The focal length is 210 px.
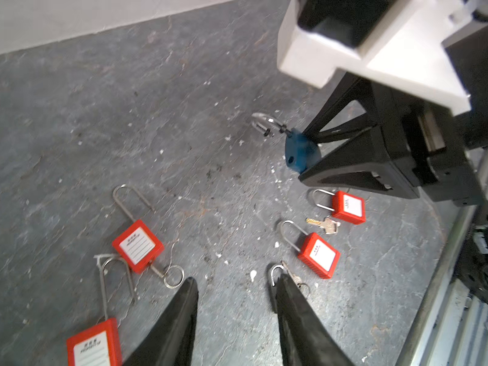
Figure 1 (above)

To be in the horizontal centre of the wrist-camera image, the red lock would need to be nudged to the left.
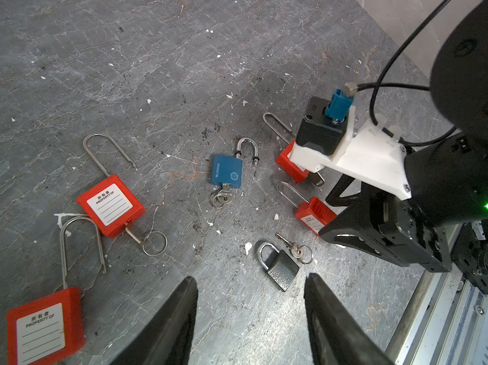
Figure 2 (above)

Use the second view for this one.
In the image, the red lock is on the left.
